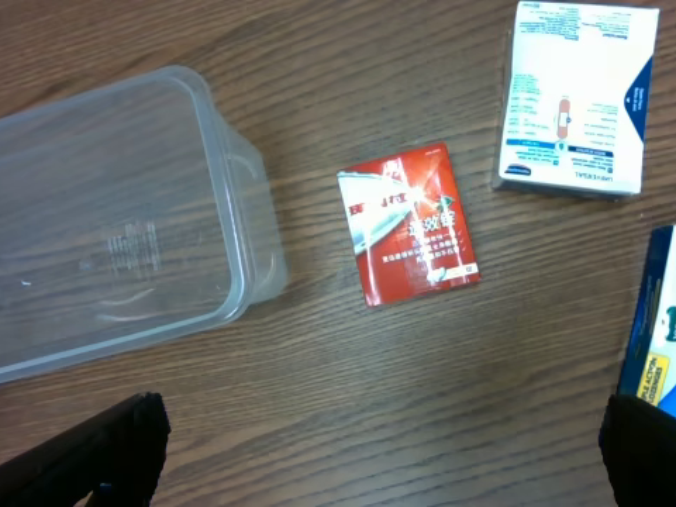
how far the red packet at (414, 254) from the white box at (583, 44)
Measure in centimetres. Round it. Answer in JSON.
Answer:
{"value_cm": 16}
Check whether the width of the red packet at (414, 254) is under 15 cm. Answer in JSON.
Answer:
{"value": true}
